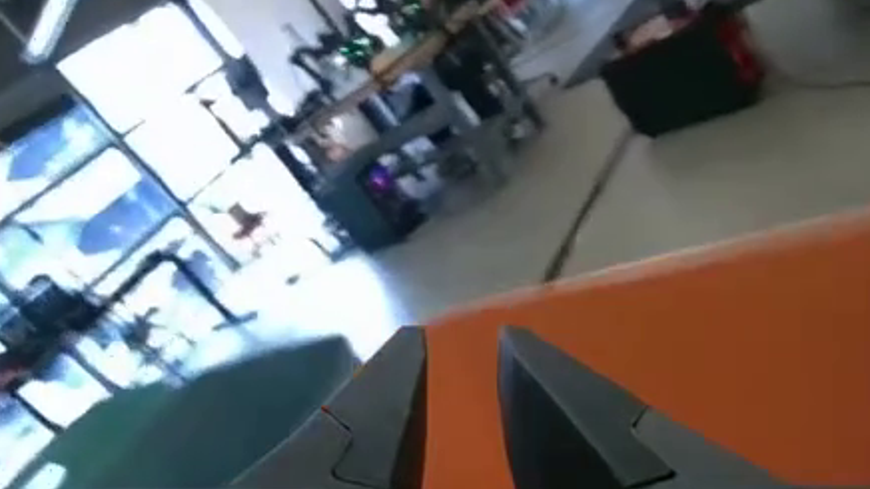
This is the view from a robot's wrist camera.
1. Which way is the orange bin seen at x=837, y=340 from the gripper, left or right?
The answer is right.
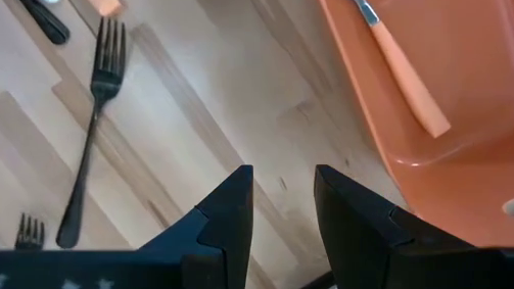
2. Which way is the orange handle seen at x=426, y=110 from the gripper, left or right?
The answer is right.
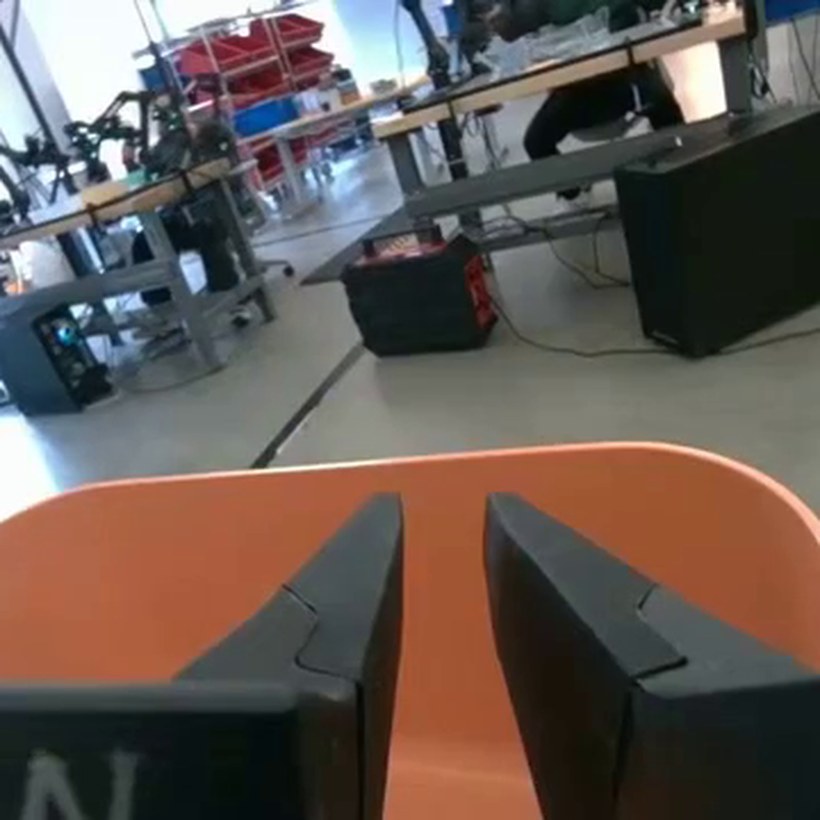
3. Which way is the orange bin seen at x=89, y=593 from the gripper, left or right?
The answer is left.
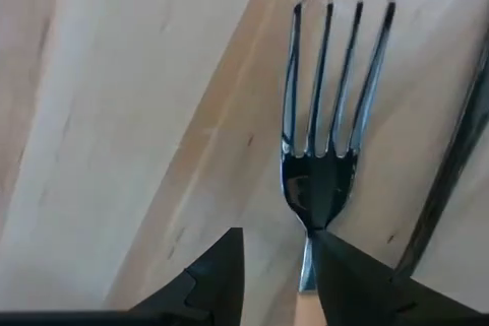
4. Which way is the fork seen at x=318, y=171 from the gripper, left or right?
The answer is right.
